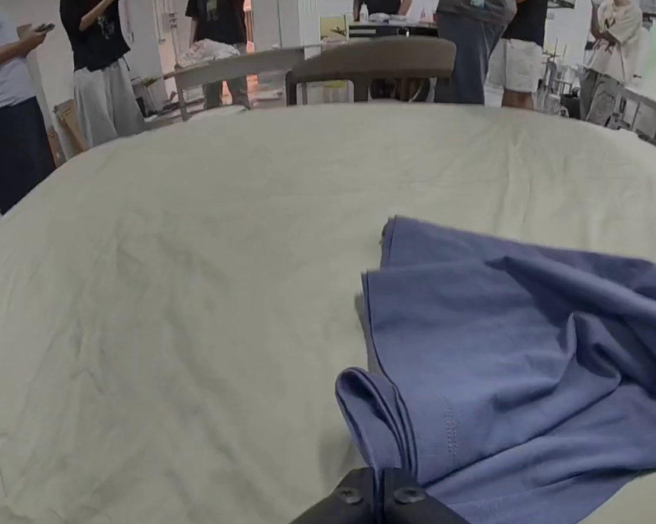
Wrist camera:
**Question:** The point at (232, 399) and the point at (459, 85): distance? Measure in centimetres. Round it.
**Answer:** 151 cm.

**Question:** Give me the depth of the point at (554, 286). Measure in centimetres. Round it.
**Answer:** 20 cm.

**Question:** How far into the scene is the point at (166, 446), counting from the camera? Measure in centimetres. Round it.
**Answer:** 16 cm.

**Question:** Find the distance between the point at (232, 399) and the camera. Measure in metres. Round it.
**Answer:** 0.19 m.

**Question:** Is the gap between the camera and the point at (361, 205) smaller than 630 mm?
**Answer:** Yes.

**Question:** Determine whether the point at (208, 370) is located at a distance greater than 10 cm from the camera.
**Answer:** Yes.

